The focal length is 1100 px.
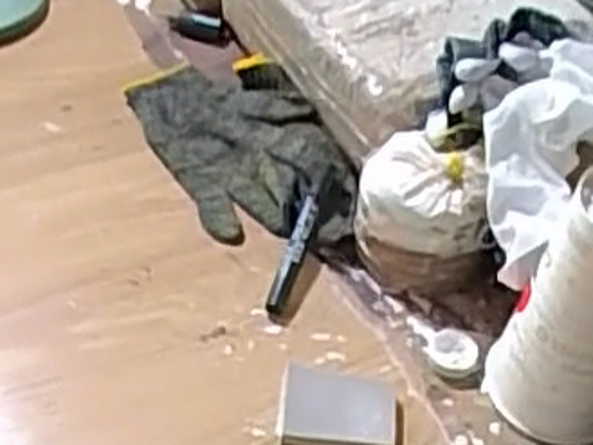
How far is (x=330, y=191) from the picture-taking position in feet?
2.628

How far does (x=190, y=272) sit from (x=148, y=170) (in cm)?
11.6

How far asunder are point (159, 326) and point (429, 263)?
7.21 inches

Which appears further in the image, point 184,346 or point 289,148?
point 289,148

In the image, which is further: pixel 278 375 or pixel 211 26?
pixel 211 26

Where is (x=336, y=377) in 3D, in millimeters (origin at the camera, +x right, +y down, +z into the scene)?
(24, 95, 683)

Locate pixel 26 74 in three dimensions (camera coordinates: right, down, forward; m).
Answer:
(-0.227, -0.124, 0.908)

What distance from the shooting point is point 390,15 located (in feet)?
2.661

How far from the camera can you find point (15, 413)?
2.162 feet

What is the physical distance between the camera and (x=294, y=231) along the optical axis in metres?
0.769

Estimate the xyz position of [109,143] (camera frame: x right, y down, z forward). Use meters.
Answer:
(-0.147, -0.062, 0.855)

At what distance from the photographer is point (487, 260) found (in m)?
0.717

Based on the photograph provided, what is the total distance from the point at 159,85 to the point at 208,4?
0.161 m

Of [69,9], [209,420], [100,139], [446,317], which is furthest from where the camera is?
[69,9]

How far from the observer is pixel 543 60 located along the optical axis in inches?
26.73

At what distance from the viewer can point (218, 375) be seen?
27.36 inches

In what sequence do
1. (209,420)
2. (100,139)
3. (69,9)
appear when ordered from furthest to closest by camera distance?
(69,9) > (100,139) > (209,420)

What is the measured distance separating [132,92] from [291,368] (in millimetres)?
310

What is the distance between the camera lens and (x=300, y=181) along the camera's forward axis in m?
0.800

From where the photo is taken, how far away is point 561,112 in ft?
2.124

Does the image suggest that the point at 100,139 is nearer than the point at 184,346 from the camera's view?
No

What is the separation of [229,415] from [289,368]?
0.051 m

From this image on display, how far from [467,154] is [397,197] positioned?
2.06 inches
